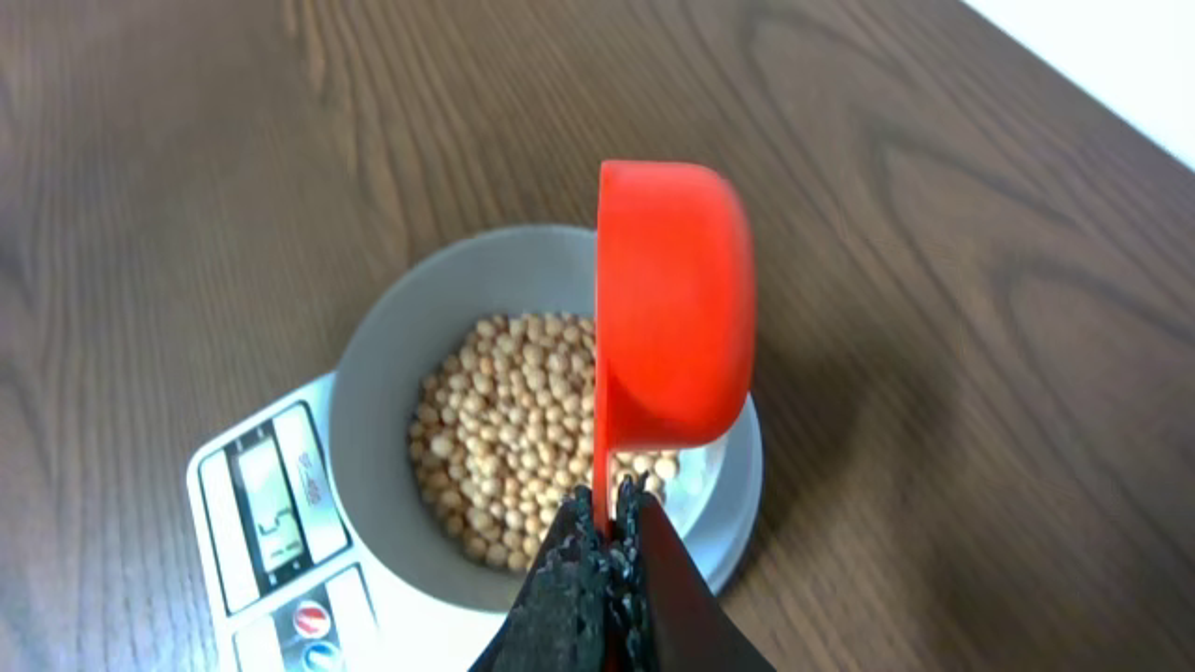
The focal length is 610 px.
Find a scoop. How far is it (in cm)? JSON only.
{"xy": [674, 305], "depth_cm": 9.5}
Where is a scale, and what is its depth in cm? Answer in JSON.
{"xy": [318, 613], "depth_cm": 22.0}
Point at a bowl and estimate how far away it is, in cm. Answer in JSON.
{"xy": [512, 271], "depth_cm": 21.1}
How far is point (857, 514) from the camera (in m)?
0.232
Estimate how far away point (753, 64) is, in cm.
33.7
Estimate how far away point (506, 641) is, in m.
0.061
